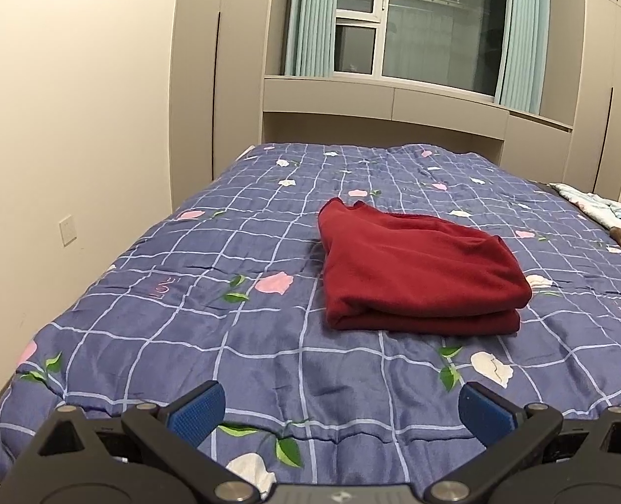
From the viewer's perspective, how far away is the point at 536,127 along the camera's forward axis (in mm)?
1802

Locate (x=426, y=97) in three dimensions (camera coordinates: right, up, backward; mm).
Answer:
(611, 864, -1819)

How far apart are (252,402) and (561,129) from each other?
238.9 centimetres

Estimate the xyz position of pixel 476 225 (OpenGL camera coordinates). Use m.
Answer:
(0.313, 0.056, -0.651)

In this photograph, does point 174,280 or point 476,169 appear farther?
point 476,169

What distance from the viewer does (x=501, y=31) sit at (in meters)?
2.232

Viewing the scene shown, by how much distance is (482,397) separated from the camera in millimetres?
110

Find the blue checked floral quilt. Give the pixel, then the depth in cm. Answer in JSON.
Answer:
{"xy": [191, 319], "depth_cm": 33.3}

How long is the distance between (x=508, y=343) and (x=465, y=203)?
0.562 meters

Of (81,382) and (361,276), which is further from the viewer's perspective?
(361,276)

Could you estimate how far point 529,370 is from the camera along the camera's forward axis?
276 millimetres

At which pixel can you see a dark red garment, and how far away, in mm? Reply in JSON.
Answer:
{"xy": [418, 275], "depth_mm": 342}

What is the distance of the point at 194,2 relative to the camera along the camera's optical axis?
1.660 metres

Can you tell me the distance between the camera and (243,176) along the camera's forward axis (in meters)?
0.894

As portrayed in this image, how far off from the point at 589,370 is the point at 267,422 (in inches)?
11.33

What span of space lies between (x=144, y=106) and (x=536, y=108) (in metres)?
2.504

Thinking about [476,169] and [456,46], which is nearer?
[476,169]

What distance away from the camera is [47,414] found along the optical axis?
19.5 cm

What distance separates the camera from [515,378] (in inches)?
10.43
